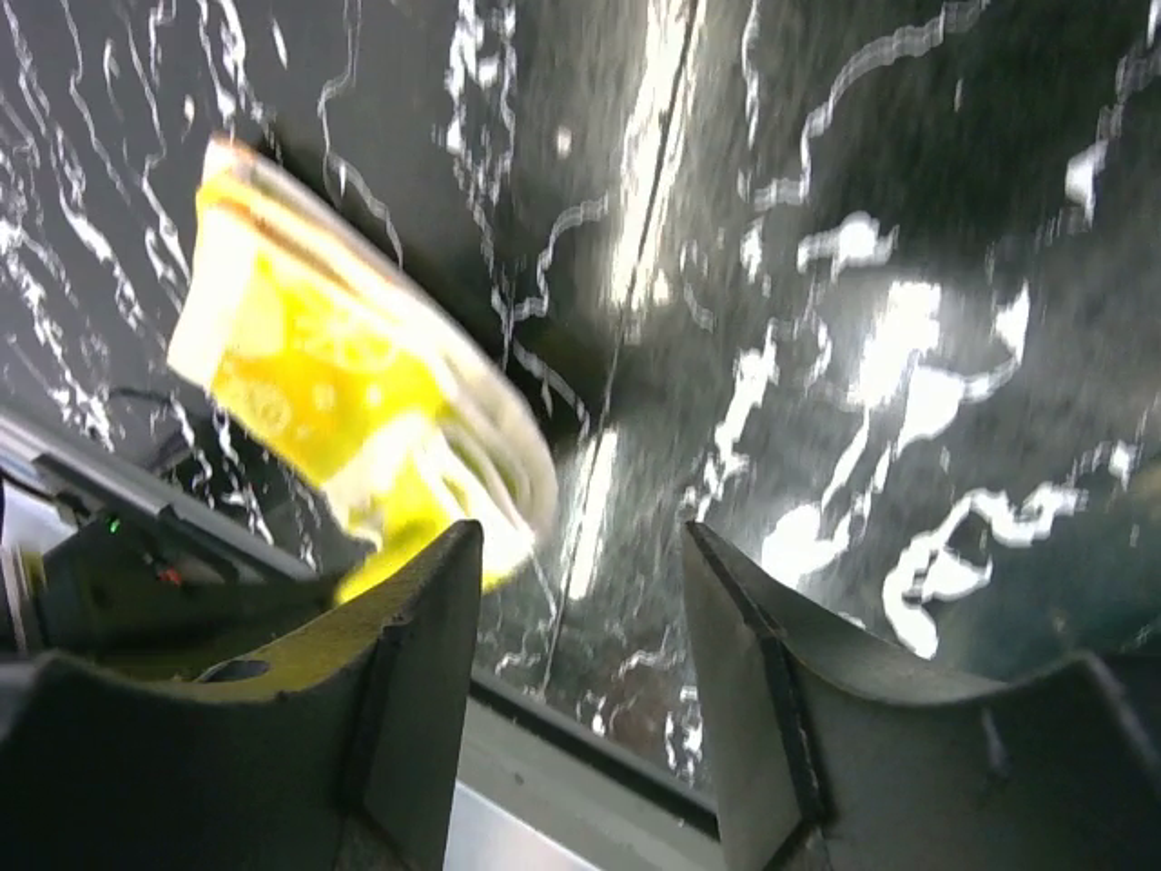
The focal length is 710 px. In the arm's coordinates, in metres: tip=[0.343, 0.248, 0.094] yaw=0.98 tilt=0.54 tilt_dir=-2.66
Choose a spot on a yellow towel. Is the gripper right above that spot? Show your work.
Yellow towel: pixel (316, 343)
Spot straight below the gripper: (716, 357)
Error right in the picture ≈ -0.155 m
Error up in the picture ≈ -0.026 m
Picture right, in the arm's axes = (cos(yaw), sin(yaw)) = (cos(0.98), sin(0.98)) = (0.557, 0.830)
Picture up, in the arm's axes = (-sin(yaw), cos(yaw)) = (-0.830, 0.557)
Move = error right × picture right + error up × picture up = -0.155 × (0.557, 0.830) + (-0.026) × (-0.830, 0.557) = (-0.065, -0.143) m
Goal = tip + move = (0.343, 0.248) + (-0.065, -0.143) = (0.278, 0.105) m
Distance to move = √((-0.065)² + (-0.143)²) = 0.157 m
Lined up (within 0.02 m)? 0.157 ≥ 0.02, so no
